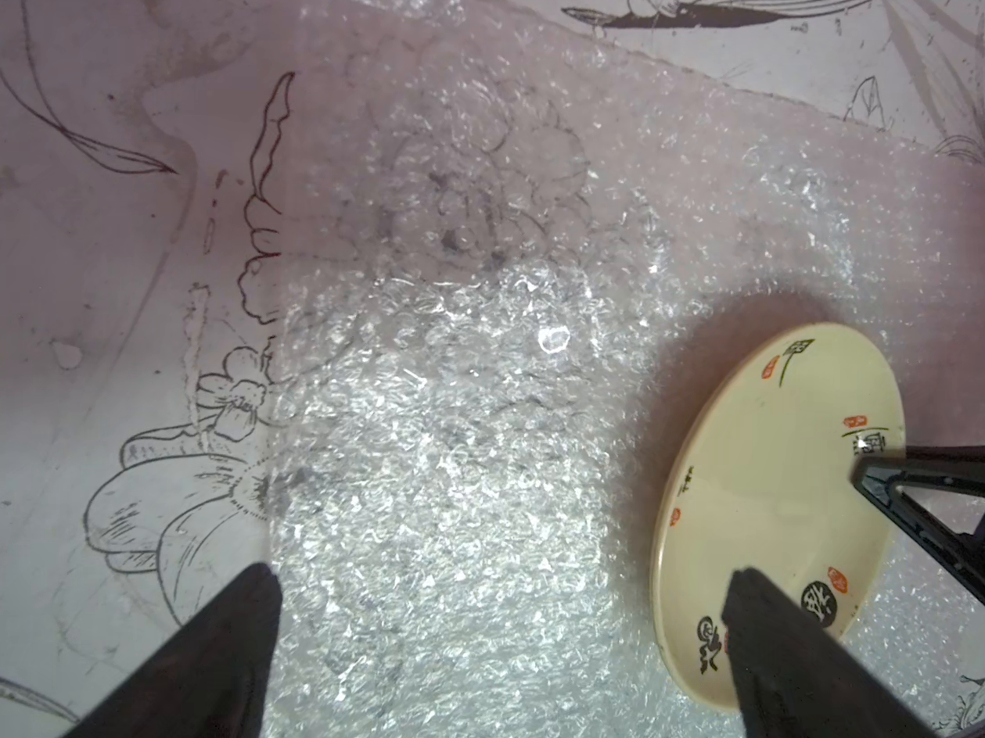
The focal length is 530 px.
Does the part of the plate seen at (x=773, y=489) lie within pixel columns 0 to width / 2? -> no
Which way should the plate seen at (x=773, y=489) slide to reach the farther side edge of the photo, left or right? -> left
